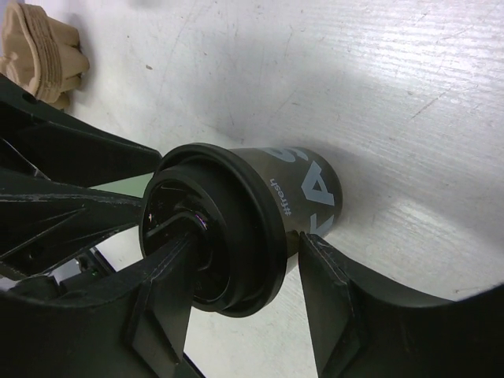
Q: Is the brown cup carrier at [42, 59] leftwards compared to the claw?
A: yep
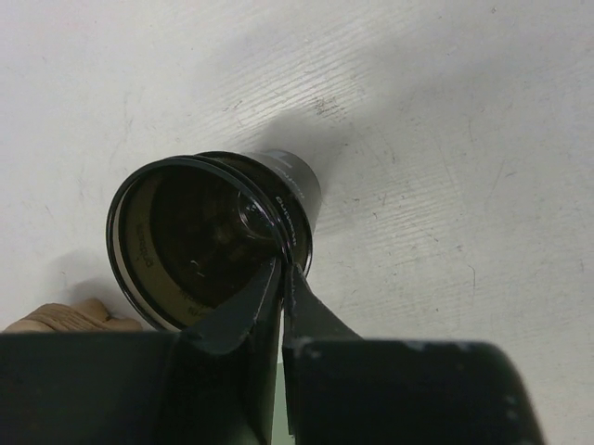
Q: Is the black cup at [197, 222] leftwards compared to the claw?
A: yep
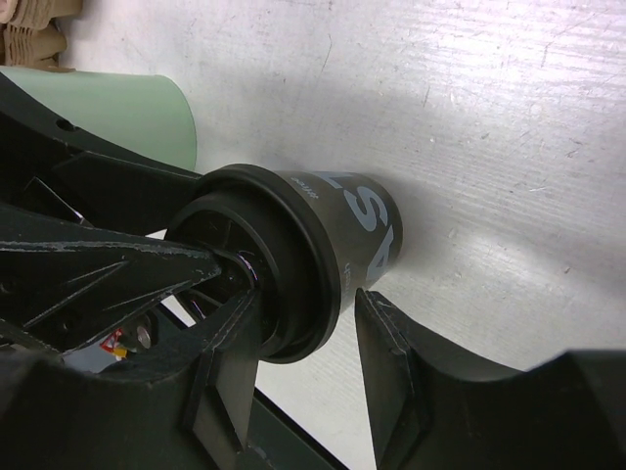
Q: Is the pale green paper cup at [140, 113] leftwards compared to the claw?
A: yep
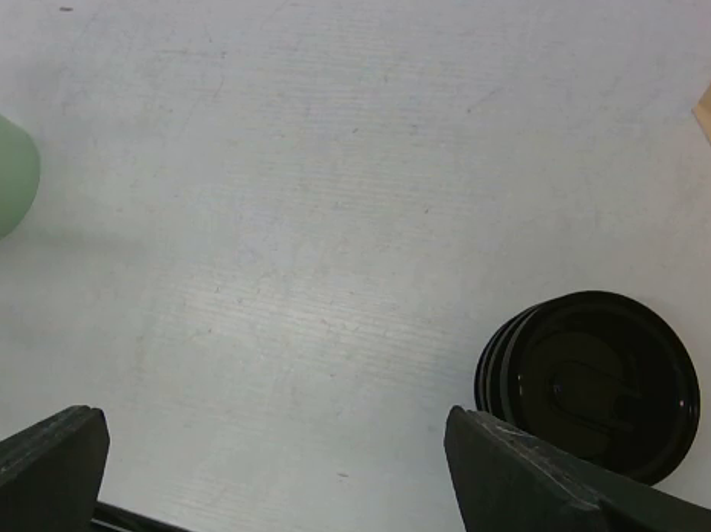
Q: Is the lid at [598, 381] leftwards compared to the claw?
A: nope
